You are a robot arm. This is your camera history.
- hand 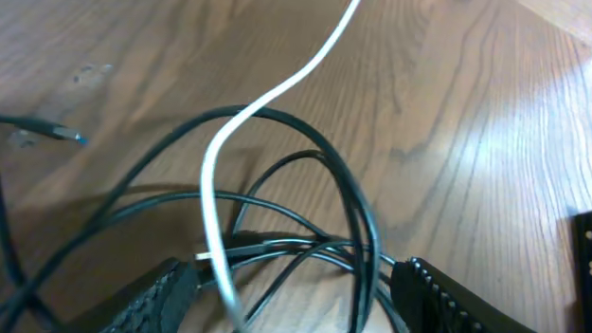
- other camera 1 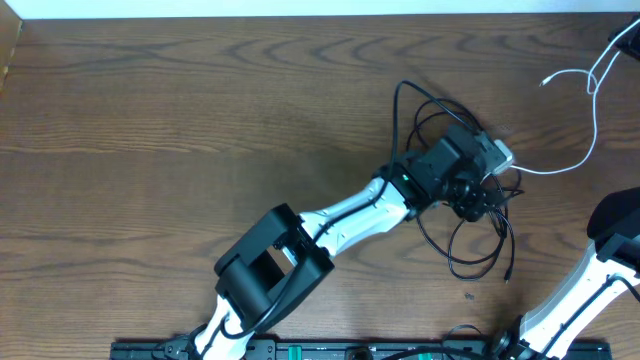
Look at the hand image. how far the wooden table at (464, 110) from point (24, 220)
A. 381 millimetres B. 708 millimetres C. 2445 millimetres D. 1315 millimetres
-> A. 381 millimetres
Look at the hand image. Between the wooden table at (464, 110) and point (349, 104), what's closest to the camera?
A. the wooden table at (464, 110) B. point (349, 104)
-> B. point (349, 104)
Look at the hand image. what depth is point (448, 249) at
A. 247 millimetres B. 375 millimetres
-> A. 247 millimetres
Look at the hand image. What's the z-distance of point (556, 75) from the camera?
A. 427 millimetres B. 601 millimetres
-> A. 427 millimetres
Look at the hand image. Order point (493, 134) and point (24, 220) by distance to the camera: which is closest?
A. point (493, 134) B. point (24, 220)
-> B. point (24, 220)
